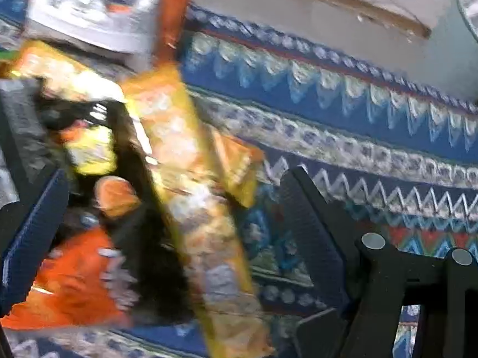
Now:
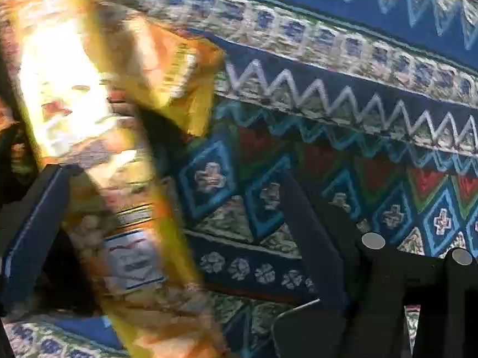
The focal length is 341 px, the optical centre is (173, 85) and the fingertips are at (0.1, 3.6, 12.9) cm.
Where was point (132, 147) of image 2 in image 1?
[223, 215]
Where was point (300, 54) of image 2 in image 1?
[312, 152]
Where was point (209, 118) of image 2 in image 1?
[253, 195]
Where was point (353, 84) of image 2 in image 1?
[346, 172]
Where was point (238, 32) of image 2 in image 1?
[272, 139]
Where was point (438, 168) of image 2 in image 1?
[406, 225]
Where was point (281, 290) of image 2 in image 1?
[298, 307]
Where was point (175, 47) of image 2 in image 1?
[237, 151]
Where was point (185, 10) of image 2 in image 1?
[237, 123]
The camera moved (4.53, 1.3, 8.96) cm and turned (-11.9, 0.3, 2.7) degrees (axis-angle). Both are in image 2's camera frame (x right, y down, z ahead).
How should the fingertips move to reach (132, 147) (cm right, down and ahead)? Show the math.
Same point in image 1: (223, 215)
Lens distortion: small
Without the rotation = (223, 215) rotated by (11.9, -0.3, -2.7) degrees = (223, 137)
Disparity in x = 223 - 132 = 91 px
Pixels from centre = 223 - 173 = 50 px
Depth = (focal length × move right - pixels from centre × move ahead) / disparity = (341 × 4.53 - 50 × 8.96) / 91 = (1544.73 - 448) / 91 = 1096.73 / 91 = 12.1 cm
Right of the camera = (x - centre x) × depth / focal length = (132 - 173) × 12.1 / 341 = -1.5 cm
Down from the camera = (y - centre y) × depth / focal length = (147 - 85) × 12.1 / 341 = 2.2 cm
From the fingertips = (right, down, depth) - fingertips = (-1.5, 2.2, 12.1) - (0.1, 3.6, 12.9) = (-1.6, -1.4, -0.8) cm
Would the fingertips close on that exact spot? maybe
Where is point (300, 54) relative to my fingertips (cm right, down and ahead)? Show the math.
Same point in image 1: (312, 152)
Lens distortion: too large to triangulate
Depth ≈ 17.6 cm
Right of the camera ≈ 6.9 cm
Down from the camera ≈ -1.7 cm
From the fingertips = (right, down, depth) - fingertips = (6.9, -1.7, 17.6) - (0.1, 3.6, 12.9) = (6.8, -5.3, 4.7) cm
Would the fingertips close on that exact spot? no
